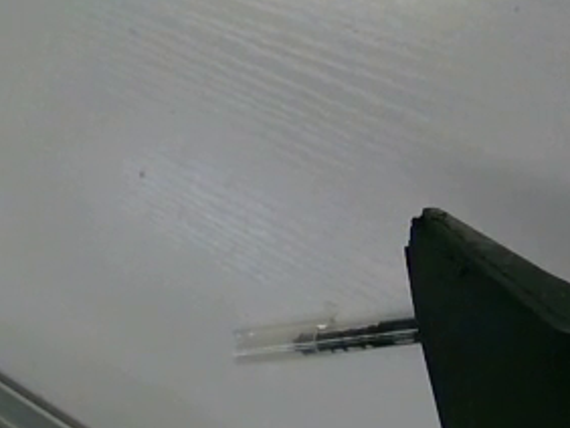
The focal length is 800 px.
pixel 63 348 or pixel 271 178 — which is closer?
pixel 271 178

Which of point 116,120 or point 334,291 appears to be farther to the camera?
point 116,120

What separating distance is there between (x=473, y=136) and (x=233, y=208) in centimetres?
10.3

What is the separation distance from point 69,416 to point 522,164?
0.833ft

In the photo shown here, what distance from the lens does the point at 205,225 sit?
1.114ft

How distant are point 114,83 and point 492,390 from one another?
263 millimetres

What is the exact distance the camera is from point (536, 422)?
9.8 cm

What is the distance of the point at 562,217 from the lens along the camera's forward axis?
0.28 metres

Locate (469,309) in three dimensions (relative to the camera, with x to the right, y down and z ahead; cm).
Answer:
(2.6, 1.4, 12.0)

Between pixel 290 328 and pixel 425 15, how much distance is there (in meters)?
0.14

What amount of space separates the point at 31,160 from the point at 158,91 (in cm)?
8.3

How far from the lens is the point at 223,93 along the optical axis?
0.32m

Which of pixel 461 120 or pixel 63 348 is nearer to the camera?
pixel 461 120

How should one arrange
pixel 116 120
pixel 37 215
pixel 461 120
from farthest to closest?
pixel 37 215 > pixel 116 120 > pixel 461 120

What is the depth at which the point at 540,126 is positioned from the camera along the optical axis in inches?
10.77

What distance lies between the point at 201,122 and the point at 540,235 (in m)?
0.14

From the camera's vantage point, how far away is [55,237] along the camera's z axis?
0.38 meters

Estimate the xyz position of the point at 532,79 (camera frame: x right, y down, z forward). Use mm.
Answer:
(83, -45, 271)

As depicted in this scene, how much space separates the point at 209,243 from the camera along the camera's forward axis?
34.1cm

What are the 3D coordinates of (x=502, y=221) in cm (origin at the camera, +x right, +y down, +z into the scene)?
(7.5, 0.2, 28.7)

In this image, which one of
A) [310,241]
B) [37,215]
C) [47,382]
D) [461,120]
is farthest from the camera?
[47,382]

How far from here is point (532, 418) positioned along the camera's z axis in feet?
0.33

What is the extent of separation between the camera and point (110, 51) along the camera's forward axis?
338mm
